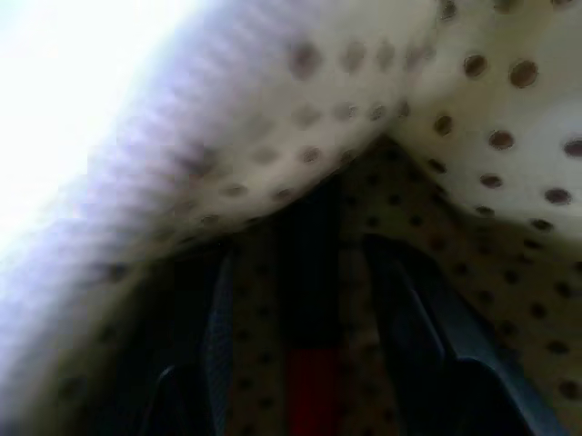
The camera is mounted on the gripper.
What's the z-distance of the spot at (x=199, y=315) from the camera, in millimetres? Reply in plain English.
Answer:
The range from the camera to the spot at (x=199, y=315) is 63 millimetres.
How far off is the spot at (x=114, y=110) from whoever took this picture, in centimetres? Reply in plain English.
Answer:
The spot at (x=114, y=110) sits 5.6 centimetres from the camera.
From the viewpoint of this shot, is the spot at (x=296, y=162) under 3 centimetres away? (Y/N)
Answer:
N
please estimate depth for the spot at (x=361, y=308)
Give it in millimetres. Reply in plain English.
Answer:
The spot at (x=361, y=308) is at a depth of 96 millimetres.
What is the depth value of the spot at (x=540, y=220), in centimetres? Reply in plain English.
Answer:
The camera sees the spot at (x=540, y=220) at a depth of 7.6 centimetres.
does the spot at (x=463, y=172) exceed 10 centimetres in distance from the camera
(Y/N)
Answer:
N
